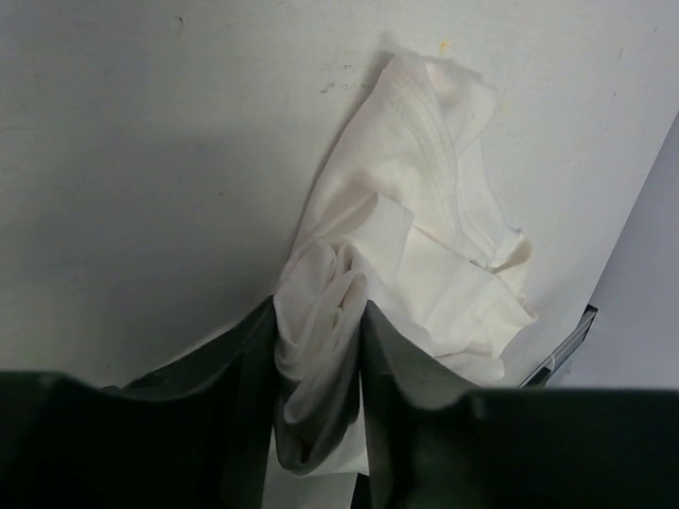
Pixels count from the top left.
(1) Give me the depth of the white t-shirt near x=415, y=212.
Solution: The camera sees the white t-shirt near x=415, y=212 at a depth of 173 mm.
(2) Give me the depth of the surface at x=508, y=121.
Solution: The camera sees the surface at x=508, y=121 at a depth of 222 mm.
(3) Give me the depth of the surface at x=457, y=220.
Solution: The camera sees the surface at x=457, y=220 at a depth of 197 mm.
(4) Give me the depth of the surface at x=605, y=258.
Solution: The camera sees the surface at x=605, y=258 at a depth of 586 mm.
(5) Give me the depth of the surface at x=207, y=398.
Solution: The camera sees the surface at x=207, y=398 at a depth of 70 mm.
(6) Give me the depth of the surface at x=655, y=17.
Solution: The camera sees the surface at x=655, y=17 at a depth of 302 mm.
(7) depth from camera for the surface at x=488, y=157
Solution: The surface at x=488, y=157 appears at a camera distance of 224 mm.
(8) How far from the camera would you say the surface at x=468, y=63 is?
Solution: In camera coordinates, the surface at x=468, y=63 has a depth of 176 mm.
